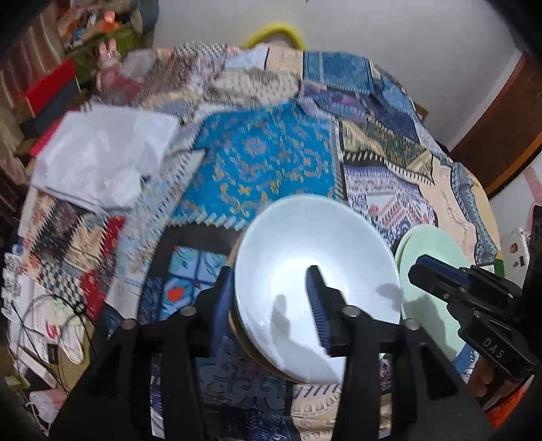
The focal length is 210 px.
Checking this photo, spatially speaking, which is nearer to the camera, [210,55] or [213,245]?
[213,245]

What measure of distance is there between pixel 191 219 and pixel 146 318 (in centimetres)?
11.5

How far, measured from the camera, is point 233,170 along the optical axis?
0.24 metres

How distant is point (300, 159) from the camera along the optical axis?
28.6 cm

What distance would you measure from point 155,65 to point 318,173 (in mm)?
794

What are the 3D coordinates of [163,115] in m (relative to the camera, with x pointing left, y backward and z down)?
(0.267, -0.416, -0.256)

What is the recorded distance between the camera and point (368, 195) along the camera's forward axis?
0.27 meters

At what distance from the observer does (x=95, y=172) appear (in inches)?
13.87

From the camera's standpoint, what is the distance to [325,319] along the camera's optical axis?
0.256 ft

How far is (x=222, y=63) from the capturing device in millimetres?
638

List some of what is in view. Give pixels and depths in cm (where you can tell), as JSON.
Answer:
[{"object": "white bowl", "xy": [315, 258]}, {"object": "patchwork cloth", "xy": [264, 156], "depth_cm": 26.9}]

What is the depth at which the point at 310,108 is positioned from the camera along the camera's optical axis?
0.36m

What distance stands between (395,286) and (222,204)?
0.19m

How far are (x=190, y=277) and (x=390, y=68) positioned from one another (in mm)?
1873

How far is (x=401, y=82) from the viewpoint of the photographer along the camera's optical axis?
1215 millimetres

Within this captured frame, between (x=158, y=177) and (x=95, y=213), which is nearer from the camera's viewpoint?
(x=158, y=177)

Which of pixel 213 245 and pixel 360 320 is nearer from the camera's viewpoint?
pixel 360 320

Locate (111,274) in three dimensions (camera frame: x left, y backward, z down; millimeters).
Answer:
(255, -251, 87)
